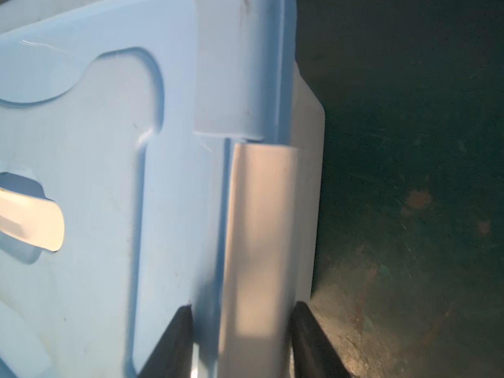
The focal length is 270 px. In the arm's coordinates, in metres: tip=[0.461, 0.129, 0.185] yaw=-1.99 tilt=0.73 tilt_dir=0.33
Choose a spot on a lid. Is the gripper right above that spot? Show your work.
Lid: at (105, 86)
Where the gripper would land: (233, 317)
Gap right in the image ≈ -0.058 m
Gap up in the image ≈ 0.081 m
Image right, in the arm's axes = (cos(yaw), sin(yaw)) = (cos(-1.99), sin(-1.99)) = (-0.407, -0.913)
Image up, in the arm's axes = (-sin(yaw), cos(yaw)) = (0.913, -0.407)
Move = gap right × image right + gap up × image up = -0.058 × (-0.407, -0.913) + 0.081 × (0.913, -0.407) = (0.098, 0.020) m
Target = tip + move = (0.461, 0.129) + (0.098, 0.020) = (0.559, 0.149) m
Length of the move = √(0.098² + 0.020²) = 0.100 m
Lined up (within 0.02 m)? 0.100 ≥ 0.02, so no
